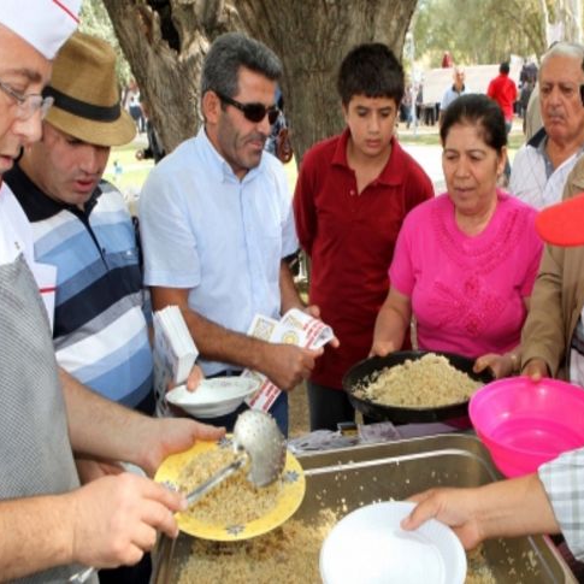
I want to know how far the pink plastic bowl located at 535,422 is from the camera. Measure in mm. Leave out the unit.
1397
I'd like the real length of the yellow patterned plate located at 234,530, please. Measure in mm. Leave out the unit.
216
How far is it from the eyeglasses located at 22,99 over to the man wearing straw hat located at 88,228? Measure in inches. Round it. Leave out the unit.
19
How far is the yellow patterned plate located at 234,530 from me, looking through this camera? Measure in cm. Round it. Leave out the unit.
112
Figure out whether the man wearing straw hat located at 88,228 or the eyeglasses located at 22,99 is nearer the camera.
eyeglasses
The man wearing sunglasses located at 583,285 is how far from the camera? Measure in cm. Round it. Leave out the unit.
151
